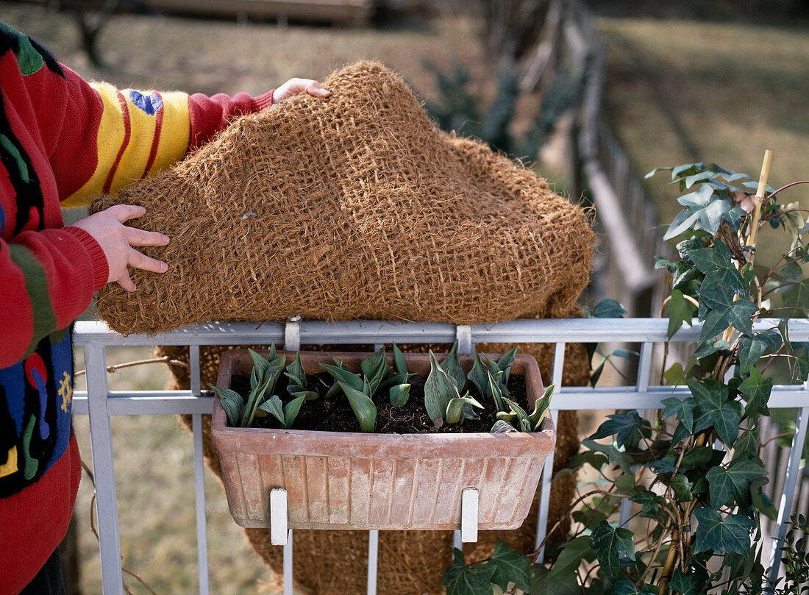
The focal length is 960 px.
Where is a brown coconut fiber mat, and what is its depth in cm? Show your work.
Location: (350, 219)
Edges: (91, 207), (585, 219)
Size in the image = √((585 − 91)² + (219 − 207)²) = 494 px
Actual size ≈ 73.0 cm
Depth = focal length × actual size ÷ size in the image = 960 × 73.0 ÷ 494 = 141.9 cm
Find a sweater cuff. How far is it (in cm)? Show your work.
Location: (93, 255)
Edges: (78, 227), (106, 283)
Size in the image = √((106 − 78)² + (283 − 227)²) = 63 px
Actual size ≈ 8.3 cm
Depth = focal length × actual size ÷ size in the image = 960 × 8.3 ÷ 63 = 126.5 cm
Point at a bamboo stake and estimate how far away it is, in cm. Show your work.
Location: (754, 220)
Edges: (728, 342), (770, 149)
Size in the image = √((770 − 728)² + (342 − 149)²) = 198 px
Actual size ≈ 31.2 cm
Depth = focal length × actual size ÷ size in the image = 960 × 31.2 ÷ 198 = 151.3 cm
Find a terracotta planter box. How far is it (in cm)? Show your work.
Location: (379, 465)
Edges: (221, 462), (541, 469)
Size in the image = √((541 − 221)² + (469 − 462)²) = 320 px
Actual size ≈ 45.1 cm
Depth = focal length × actual size ÷ size in the image = 960 × 45.1 ÷ 320 = 135.3 cm
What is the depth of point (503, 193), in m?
1.574
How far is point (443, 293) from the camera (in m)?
1.425
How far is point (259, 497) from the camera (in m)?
1.370
